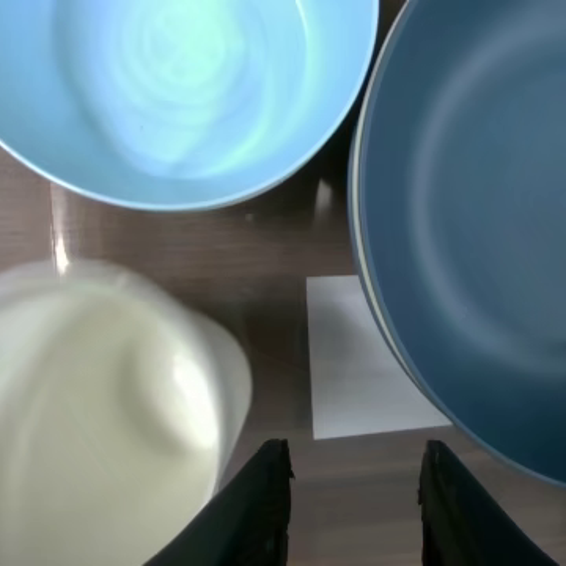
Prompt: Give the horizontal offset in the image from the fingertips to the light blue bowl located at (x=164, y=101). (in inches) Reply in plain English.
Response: With respect to the gripper tips, the lateral displacement of the light blue bowl located at (x=164, y=101) is 2.8 inches to the left.

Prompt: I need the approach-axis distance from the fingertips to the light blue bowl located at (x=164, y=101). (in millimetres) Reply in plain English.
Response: The forward offset of the light blue bowl located at (x=164, y=101) from the gripper's fingertips along the approach axis is 125 millimetres.

